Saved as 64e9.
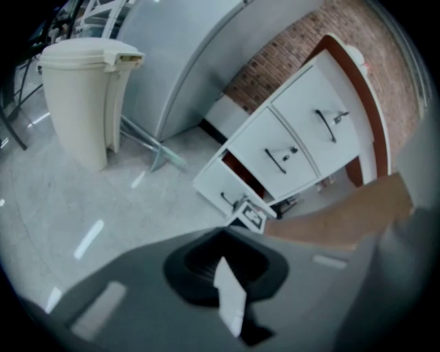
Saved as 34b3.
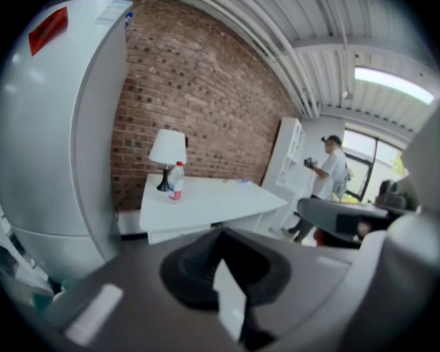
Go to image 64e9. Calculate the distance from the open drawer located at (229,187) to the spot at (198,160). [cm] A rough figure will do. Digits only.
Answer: 35
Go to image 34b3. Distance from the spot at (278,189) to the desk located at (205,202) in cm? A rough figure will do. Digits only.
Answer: 146
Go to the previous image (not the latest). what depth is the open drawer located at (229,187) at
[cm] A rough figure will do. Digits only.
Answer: 34
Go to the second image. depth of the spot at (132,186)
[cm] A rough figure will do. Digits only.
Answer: 76
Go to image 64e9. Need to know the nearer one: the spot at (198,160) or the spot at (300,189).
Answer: spot at (300,189)
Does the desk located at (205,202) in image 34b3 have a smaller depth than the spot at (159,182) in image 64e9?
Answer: nope
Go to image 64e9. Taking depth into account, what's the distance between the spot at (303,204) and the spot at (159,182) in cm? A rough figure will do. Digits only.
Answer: 107
